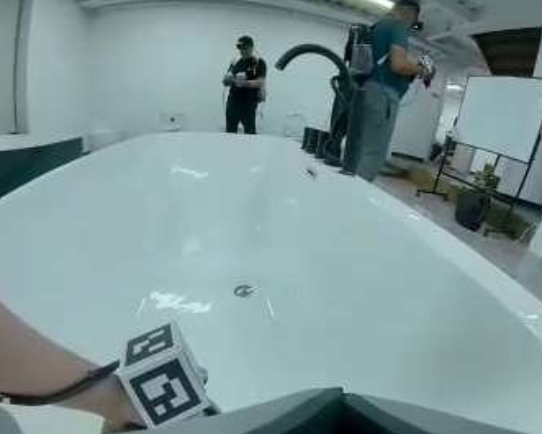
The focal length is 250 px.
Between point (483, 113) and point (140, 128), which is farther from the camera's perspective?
point (140, 128)

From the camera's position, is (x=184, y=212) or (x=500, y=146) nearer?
(x=184, y=212)

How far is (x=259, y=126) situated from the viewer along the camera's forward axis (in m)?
3.95

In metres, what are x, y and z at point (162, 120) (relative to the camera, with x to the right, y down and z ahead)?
(-1.658, -1.466, 3.808)

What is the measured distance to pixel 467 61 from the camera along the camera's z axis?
10.597ft

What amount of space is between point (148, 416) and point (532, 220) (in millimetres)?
3036

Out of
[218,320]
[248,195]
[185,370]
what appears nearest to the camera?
[185,370]

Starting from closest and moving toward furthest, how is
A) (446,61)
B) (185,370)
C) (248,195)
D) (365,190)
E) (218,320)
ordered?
(185,370)
(365,190)
(218,320)
(248,195)
(446,61)

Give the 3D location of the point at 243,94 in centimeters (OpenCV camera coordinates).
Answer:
(-36.2, -141.3, 289.7)

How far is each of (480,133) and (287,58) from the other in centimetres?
258.6

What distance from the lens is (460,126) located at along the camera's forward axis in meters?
2.24

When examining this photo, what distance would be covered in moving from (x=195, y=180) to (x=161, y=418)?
40.97 inches

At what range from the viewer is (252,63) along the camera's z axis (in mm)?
2739

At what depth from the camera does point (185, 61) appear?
3.54m

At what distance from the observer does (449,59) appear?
341.5 cm

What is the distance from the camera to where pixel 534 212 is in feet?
6.25

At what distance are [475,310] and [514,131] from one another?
2.61 metres

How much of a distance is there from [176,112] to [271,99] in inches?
55.71

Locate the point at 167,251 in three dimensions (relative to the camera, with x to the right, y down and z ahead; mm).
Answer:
(-407, 123, 984)

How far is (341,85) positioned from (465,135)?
100.86 inches

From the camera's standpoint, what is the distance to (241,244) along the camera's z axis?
1.06 metres

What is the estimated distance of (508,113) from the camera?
1642 mm

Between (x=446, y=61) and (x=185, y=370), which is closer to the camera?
(x=185, y=370)
